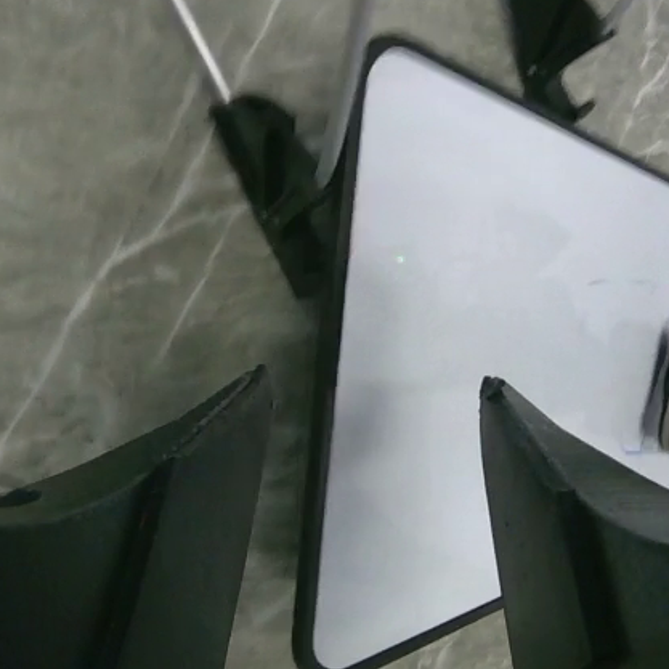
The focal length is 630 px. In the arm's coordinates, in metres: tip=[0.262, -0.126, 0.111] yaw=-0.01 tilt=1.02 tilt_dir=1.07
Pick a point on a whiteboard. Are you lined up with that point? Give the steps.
Whiteboard: pixel (520, 254)
Spot straight below the gripper: (224, 354)
Offset right in the image ≈ 0.111 m
Offset up in the image ≈ 0.039 m
Image right, in the arm's axes = (cos(yaw), sin(yaw)) = (cos(-0.01), sin(-0.01)) = (1.000, -0.010)
Image up, in the arm's axes = (-sin(yaw), cos(yaw)) = (0.010, 1.000)
Move = offset right × image right + offset up × image up = 0.111 × (1.000, -0.010) + 0.039 × (0.010, 1.000) = (0.111, 0.038) m
Goal = tip + move = (0.262, -0.126) + (0.111, 0.038) = (0.373, -0.088) m
Length of the move = √(0.111² + 0.038²) = 0.117 m
Lined up (within 0.02 m)? 0.117 ≥ 0.02, so no
